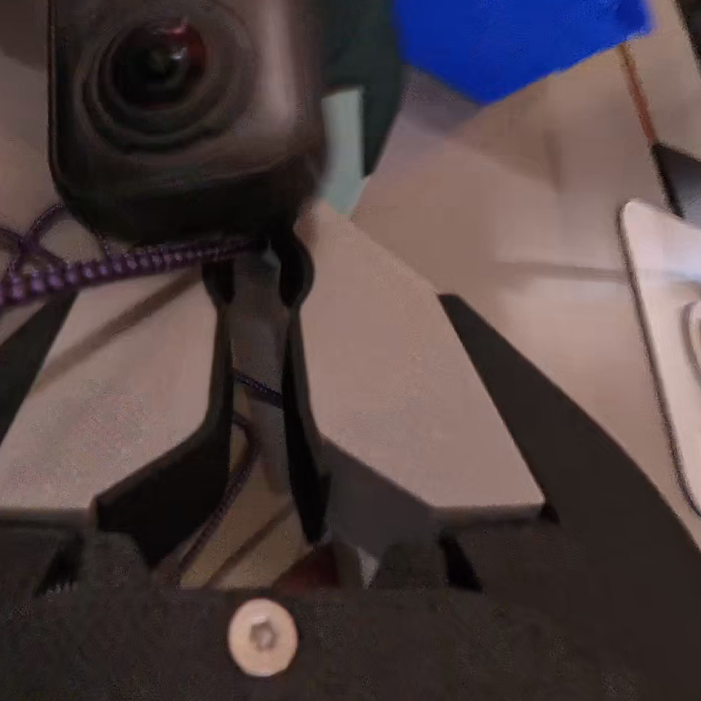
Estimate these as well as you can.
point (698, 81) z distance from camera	65.1 centimetres
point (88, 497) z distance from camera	6.5 centimetres
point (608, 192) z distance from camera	46.5 centimetres
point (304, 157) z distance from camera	7.5 centimetres
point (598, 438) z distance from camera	8.1 centimetres
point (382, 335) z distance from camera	9.0 centimetres
